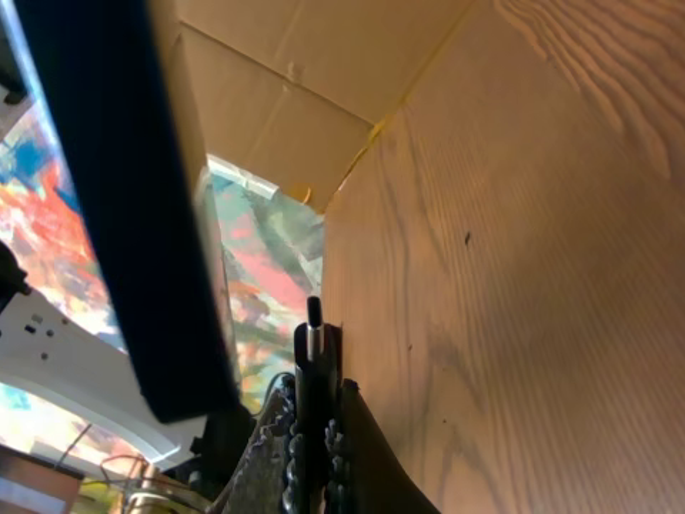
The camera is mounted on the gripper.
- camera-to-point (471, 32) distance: 64.8 centimetres
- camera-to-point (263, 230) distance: 101.9 centimetres
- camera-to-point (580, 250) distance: 33.0 centimetres
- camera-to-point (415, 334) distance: 46.5 centimetres
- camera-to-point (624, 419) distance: 25.8 centimetres
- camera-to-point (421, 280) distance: 49.9 centimetres
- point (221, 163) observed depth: 88.8 centimetres
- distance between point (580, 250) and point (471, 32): 44.0 centimetres
